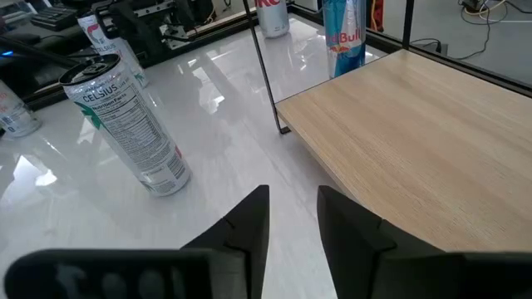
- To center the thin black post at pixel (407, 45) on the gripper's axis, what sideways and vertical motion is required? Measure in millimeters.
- You'd move 179 millimeters to the right and 62 millimeters up.
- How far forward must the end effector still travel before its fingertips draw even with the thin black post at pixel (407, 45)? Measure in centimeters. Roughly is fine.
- Around 30 centimeters to go.
